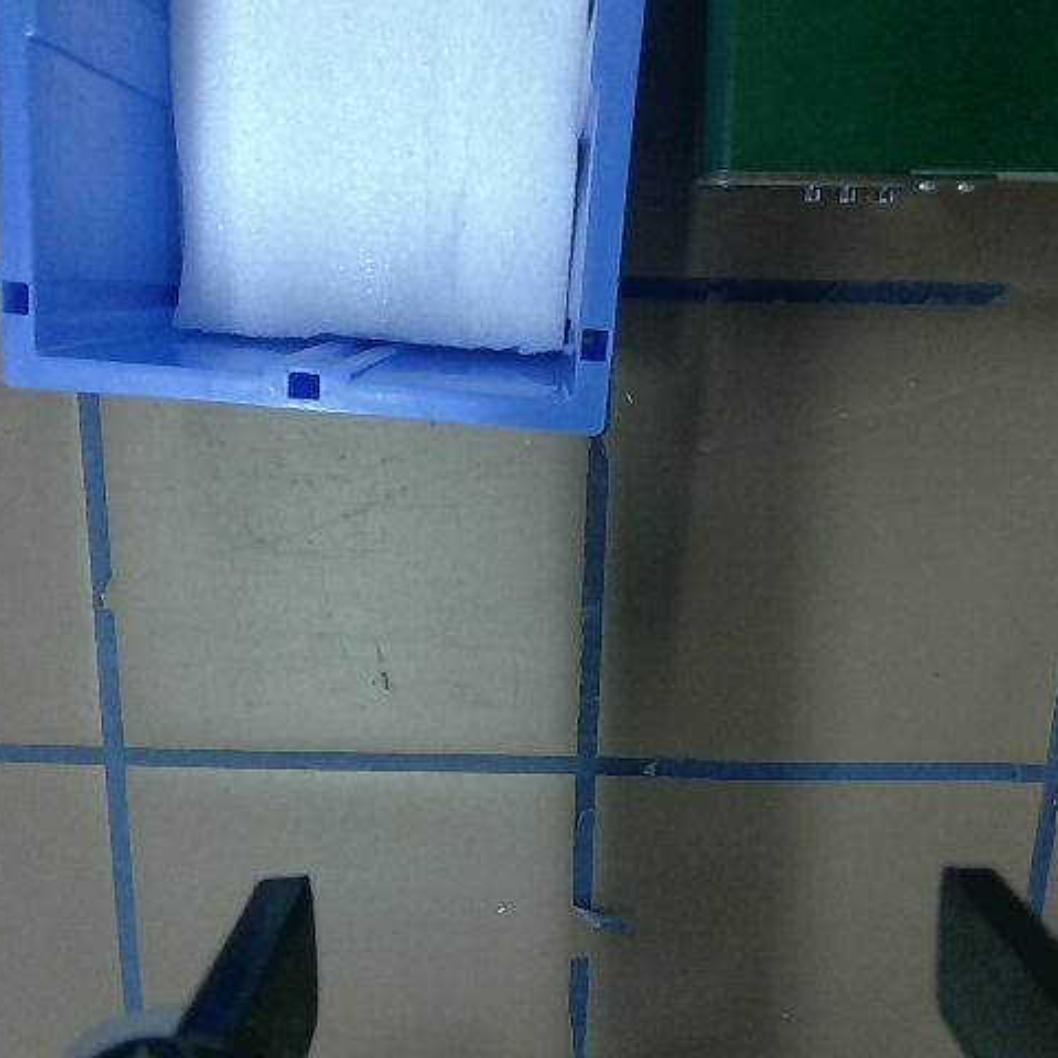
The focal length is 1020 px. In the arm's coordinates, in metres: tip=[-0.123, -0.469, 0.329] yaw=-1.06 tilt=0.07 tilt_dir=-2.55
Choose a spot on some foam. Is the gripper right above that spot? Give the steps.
Foam: pixel (380, 148)
Spot straight below the gripper: (565, 521)
Error right in the image ≈ -0.075 m
Error up in the image ≈ 0.165 m
Image right, in the arm's axes = (cos(yaw), sin(yaw)) = (cos(-1.06), sin(-1.06)) = (0.489, -0.872)
Image up, in the arm's axes = (-sin(yaw), cos(yaw)) = (0.872, 0.489)
Move = error right × image right + error up × image up = -0.075 × (0.489, -0.872) + 0.165 × (0.872, 0.489) = (0.107, 0.146) m
New position = tip + move = (-0.123, -0.469) + (0.107, 0.146) = (-0.016, -0.323) m
Distance to move = √(0.107² + 0.146²) = 0.181 m
Lined up (within 0.02 m)? 0.181 ≥ 0.02, so no
